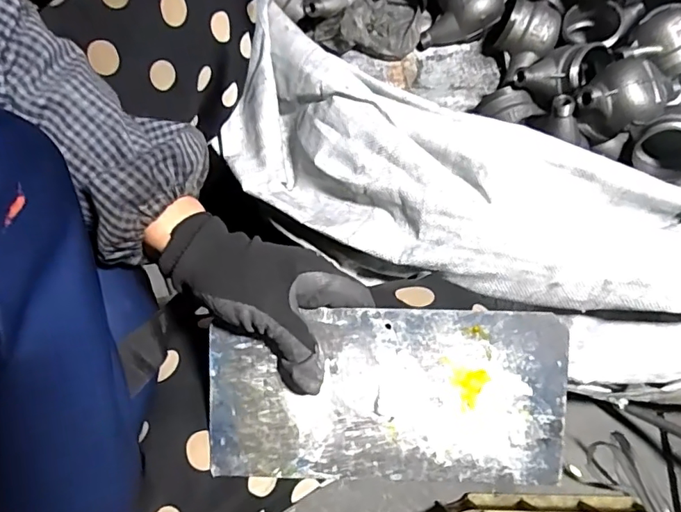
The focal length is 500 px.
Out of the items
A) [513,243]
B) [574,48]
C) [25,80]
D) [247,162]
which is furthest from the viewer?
[574,48]

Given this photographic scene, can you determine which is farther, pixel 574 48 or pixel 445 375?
pixel 574 48

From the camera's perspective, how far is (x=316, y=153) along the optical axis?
551 millimetres

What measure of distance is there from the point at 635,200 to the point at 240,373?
447 millimetres

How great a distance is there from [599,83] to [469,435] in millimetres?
465

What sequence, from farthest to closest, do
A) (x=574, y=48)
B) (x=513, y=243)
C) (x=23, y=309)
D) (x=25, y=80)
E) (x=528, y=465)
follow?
(x=574, y=48)
(x=513, y=243)
(x=528, y=465)
(x=25, y=80)
(x=23, y=309)

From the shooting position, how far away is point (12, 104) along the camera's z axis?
283 mm

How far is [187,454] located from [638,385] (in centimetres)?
52.9

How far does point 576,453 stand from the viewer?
29.38 inches

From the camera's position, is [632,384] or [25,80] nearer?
[25,80]

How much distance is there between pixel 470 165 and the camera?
1.757 ft

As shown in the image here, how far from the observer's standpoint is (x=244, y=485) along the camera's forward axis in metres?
0.35

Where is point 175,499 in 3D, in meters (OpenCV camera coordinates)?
(-0.113, 0.167, 0.339)

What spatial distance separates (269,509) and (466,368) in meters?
0.18

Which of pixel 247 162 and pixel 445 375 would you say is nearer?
pixel 445 375

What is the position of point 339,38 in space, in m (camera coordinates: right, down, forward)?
(-0.002, -0.333, 0.759)

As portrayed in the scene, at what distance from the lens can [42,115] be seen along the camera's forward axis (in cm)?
29.2

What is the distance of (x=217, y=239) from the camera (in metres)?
0.31

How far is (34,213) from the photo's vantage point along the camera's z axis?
23.4 cm

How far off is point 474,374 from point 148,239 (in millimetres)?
229

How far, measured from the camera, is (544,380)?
1.083 feet

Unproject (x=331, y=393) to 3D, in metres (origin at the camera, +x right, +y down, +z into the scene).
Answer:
(-0.006, 0.093, 0.335)

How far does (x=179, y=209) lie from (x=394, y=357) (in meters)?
0.17
